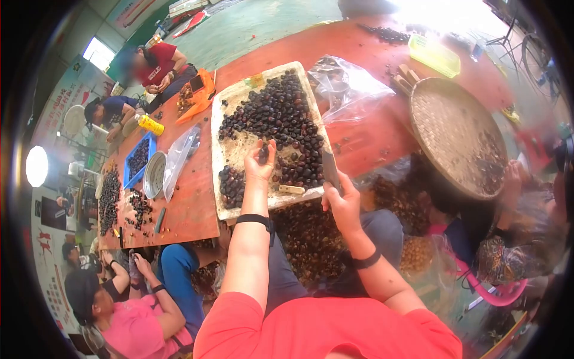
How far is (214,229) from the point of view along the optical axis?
0.613 meters

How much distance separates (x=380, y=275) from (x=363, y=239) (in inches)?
4.01

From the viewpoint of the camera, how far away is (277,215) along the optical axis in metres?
0.998

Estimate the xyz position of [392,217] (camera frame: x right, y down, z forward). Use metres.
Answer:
(0.240, 0.094, 0.427)

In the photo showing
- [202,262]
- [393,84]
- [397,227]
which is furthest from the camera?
[202,262]

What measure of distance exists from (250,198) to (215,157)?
0.339 meters

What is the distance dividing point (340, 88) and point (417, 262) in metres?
0.841

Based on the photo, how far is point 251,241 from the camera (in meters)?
0.362

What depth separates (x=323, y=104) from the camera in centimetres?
65.8

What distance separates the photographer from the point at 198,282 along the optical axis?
107.1 cm

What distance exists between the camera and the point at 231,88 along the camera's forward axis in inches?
29.60

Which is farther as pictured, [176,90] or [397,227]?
[176,90]

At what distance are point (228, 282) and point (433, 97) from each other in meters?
0.899

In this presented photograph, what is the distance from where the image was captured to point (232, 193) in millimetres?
611

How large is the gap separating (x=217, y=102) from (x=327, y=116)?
53.4cm

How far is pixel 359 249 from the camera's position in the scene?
35.6cm

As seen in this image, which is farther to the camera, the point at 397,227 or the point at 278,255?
the point at 278,255

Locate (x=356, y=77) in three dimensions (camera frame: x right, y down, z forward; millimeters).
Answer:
(190, -347, 524)

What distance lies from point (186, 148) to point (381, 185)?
0.920m

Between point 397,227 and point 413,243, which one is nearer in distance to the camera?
point 397,227

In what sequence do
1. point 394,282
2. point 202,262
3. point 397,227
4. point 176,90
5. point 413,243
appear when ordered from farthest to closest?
point 176,90 > point 202,262 > point 413,243 > point 397,227 > point 394,282

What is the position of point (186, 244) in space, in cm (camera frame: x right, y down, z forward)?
(-80.0, 45.1, 107.0)

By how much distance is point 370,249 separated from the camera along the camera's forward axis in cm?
35.2
